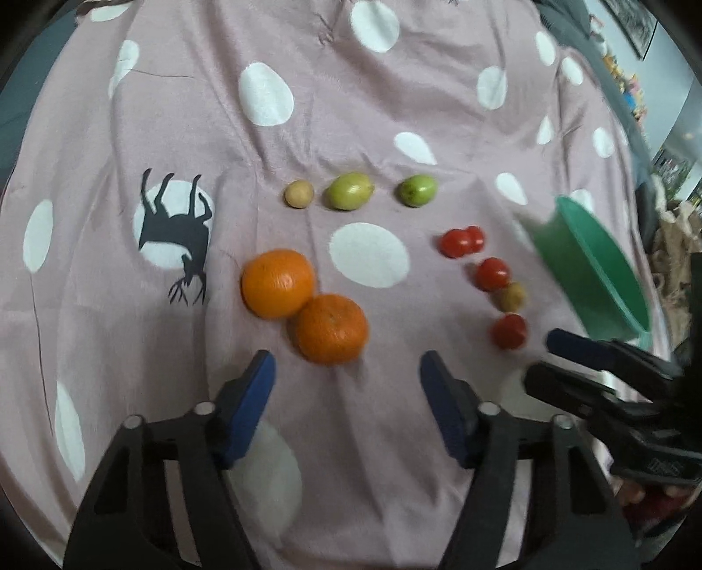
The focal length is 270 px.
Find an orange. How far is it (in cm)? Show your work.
Pixel: (279, 279)
Opposite edges: (241, 284), (314, 284)
Span in the image = 314 - 241 = 73 px
Real span: about 4.4 cm
Distance from the camera = focal length * real span / span in the image = 270 * 4.4 / 73 = 16.3 cm
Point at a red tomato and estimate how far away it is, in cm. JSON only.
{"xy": [508, 333], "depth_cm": 18.2}
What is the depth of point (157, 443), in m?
0.057
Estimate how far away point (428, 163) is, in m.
0.308
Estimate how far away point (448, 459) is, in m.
0.115
